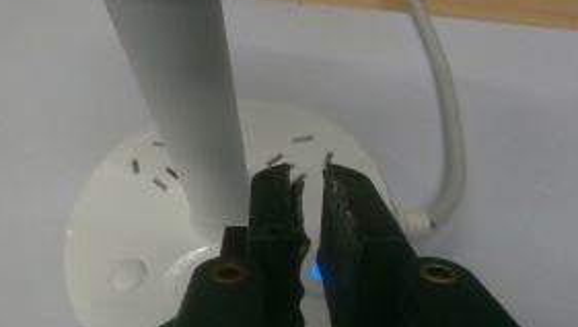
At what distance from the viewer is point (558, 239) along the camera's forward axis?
7.08 inches

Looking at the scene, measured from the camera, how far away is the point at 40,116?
23.1 cm

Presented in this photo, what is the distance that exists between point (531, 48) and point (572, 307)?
0.472ft

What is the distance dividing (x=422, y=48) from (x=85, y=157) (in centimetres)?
18.7

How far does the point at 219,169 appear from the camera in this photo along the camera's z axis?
0.12 metres

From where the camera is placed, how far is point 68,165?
20.9 centimetres

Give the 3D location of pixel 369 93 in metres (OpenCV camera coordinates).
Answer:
(0.040, -0.035, 0.232)

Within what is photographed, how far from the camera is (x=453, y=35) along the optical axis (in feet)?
0.84

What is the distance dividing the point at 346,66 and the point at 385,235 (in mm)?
180

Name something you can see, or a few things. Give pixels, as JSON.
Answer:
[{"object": "small blue light", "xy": [313, 270]}]

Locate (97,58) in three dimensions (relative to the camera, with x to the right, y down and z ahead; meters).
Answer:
(-0.113, -0.062, 0.258)

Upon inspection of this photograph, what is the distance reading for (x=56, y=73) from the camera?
251 millimetres

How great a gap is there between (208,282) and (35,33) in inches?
10.80

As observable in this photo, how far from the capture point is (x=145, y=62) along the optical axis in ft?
0.31

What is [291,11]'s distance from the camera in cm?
27.8

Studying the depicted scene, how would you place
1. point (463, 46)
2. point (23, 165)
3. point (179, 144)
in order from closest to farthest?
point (179, 144) → point (23, 165) → point (463, 46)

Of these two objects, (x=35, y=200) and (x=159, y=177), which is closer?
(x=159, y=177)
